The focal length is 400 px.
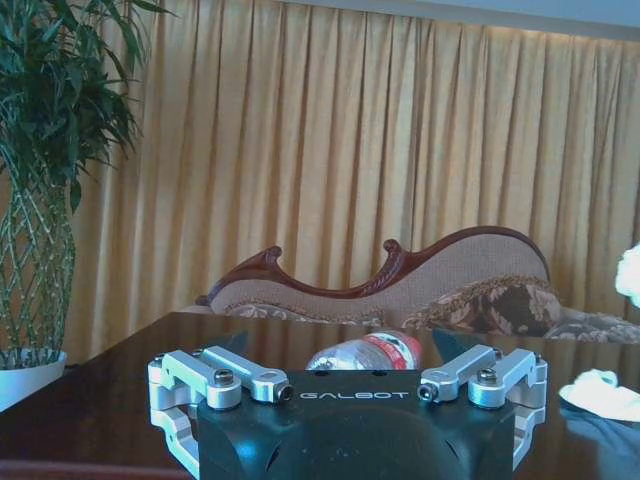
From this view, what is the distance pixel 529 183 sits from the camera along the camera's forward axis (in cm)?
252.4

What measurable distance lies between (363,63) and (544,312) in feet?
5.734

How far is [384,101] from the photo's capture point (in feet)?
7.914

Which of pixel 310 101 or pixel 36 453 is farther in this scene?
pixel 310 101

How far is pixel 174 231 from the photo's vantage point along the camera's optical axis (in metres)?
2.397

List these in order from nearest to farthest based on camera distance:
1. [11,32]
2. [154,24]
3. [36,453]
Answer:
1. [36,453]
2. [11,32]
3. [154,24]

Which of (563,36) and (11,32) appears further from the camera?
(563,36)

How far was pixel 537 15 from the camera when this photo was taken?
7.325ft

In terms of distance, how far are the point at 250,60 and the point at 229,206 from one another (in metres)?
0.898

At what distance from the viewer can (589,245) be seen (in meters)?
2.555

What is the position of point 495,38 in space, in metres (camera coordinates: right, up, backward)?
(1.111, 1.327, -2.507)

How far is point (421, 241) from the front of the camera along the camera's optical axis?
2491 millimetres

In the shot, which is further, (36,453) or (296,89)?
(296,89)

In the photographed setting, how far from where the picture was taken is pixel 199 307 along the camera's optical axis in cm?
176.7

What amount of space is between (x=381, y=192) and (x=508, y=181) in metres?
0.855

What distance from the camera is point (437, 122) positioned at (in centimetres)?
247.5

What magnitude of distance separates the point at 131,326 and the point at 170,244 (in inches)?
21.29

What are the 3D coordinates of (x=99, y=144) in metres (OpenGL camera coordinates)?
(-1.035, 0.467, -1.810)

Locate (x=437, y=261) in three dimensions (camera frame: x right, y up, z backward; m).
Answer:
(0.560, -0.080, -1.913)

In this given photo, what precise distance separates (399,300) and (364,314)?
0.218m

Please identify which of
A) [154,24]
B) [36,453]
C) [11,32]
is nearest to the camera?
[36,453]

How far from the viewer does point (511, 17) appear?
236.7cm

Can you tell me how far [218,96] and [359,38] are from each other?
36.99 inches
